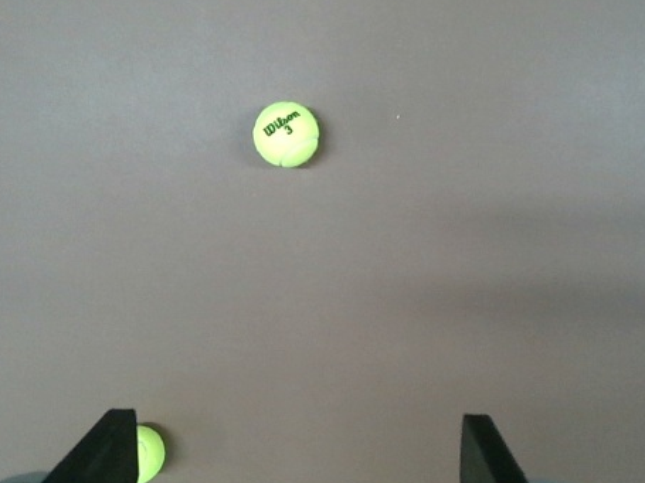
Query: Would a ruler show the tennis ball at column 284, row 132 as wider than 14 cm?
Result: No.
